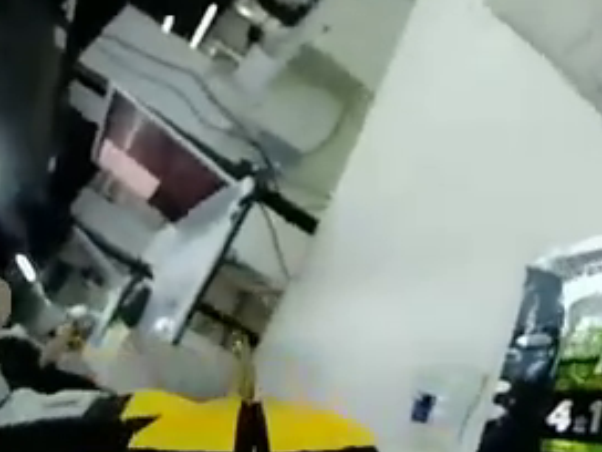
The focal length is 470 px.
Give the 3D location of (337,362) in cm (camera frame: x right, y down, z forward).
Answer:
(3.8, 13.6, 45.7)

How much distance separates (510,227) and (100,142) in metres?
0.717

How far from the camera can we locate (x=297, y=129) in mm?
3679

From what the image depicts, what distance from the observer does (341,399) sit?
410mm

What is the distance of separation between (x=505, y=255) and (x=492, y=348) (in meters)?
0.078

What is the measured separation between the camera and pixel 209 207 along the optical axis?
75.1cm

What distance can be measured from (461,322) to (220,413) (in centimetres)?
28.2

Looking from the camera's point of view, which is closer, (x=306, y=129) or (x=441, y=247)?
(x=441, y=247)

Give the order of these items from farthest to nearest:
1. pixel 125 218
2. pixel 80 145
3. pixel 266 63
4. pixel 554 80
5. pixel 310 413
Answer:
pixel 125 218 > pixel 80 145 > pixel 266 63 > pixel 554 80 > pixel 310 413

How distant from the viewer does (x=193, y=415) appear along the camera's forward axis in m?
0.097

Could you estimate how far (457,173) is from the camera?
0.468 meters

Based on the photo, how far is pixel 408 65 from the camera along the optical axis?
31.73 inches

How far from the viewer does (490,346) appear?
299 millimetres

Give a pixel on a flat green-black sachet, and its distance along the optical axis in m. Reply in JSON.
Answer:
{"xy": [583, 384], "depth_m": 0.213}

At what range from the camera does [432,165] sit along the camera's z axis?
526 millimetres

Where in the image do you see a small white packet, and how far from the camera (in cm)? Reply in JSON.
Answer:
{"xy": [450, 406], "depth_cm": 29.6}

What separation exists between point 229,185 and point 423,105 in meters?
0.306

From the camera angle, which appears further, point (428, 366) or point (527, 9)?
point (428, 366)

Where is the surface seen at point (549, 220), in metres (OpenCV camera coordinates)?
(0.184, -0.001, 0.312)
